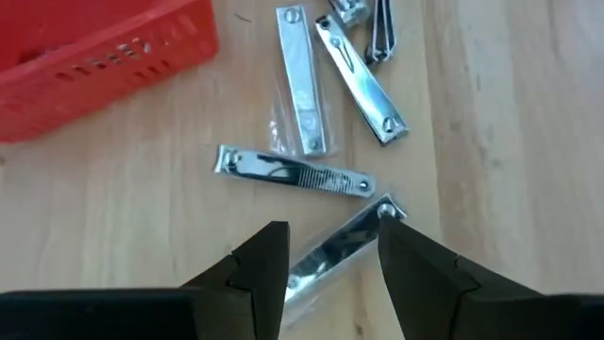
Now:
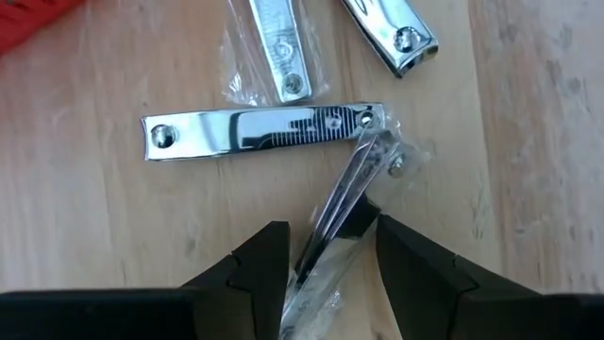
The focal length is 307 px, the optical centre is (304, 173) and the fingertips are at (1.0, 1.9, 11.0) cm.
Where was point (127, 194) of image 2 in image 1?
[186, 206]
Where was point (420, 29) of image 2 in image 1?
[398, 120]
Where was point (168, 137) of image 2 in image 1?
[231, 160]
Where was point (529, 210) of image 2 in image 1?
[466, 243]
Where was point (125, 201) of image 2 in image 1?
[184, 211]
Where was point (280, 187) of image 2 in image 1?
[299, 216]
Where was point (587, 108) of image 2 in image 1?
[503, 178]
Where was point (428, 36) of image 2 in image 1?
[403, 124]
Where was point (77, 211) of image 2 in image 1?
[147, 215]
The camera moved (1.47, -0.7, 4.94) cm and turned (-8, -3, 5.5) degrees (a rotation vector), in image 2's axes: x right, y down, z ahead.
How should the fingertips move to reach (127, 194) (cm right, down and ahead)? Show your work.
In image 1: (186, 206)
Lens distortion: small
Without the rotation = (186, 206) rotated by (8, 3, -5.5) degrees = (206, 173)
Parallax in x = 206 − 127 = 79 px
Pixels from centre = 206 − 304 = -98 px
Depth = (focal length × move right − pixels from centre × move ahead) ÷ parallax = (307 × 1.47 − (-98) × 4.94) ÷ 79 = (451.29 − (-484.12)) ÷ 79 = 935.41 ÷ 79 = 11.8 cm
Right of the camera = (x − centre x) × depth ÷ focal length = (127 − 304) × 11.8 ÷ 307 = -6.8 cm
Down from the camera = (y − centre y) × depth ÷ focal length = (194 − 173) × 11.8 ÷ 307 = 0.8 cm
Offset = (right, down, depth) − fingertips = (-6.8, 0.8, 11.8) − (1.0, 1.9, 11.0) = (-7.8, -1.1, 0.8) cm
Is that point where the fingertips would close? no
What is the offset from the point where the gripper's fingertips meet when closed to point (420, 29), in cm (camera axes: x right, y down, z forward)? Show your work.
In image 1: (398, 120)
Lens distortion: small
Without the rotation = (398, 120) rotated by (8, 3, -5.5) degrees = (412, 63)
Parallax in y = 63 − 29 = 34 px
Pixels from centre = 63 − 173 = -110 px
Depth = (focal length × move down − pixels from centre × move ahead) ÷ parallax = (307 × (-0.7) − (-110) × 4.94) ÷ 34 = (-214.9 − (-543.4)) ÷ 34 = 328.5 ÷ 34 = 9.7 cm
Right of the camera = (x − centre x) × depth ÷ focal length = (420 − 304) × 9.7 ÷ 307 = 3.7 cm
Down from the camera = (y − centre y) × depth ÷ focal length = (29 − 173) × 9.7 ÷ 307 = -4.5 cm
Offset = (right, down, depth) − fingertips = (3.7, -4.5, 9.7) − (1.0, 1.9, 11.0) = (2.7, -6.4, -1.3) cm
Is that point where the fingertips would close? no
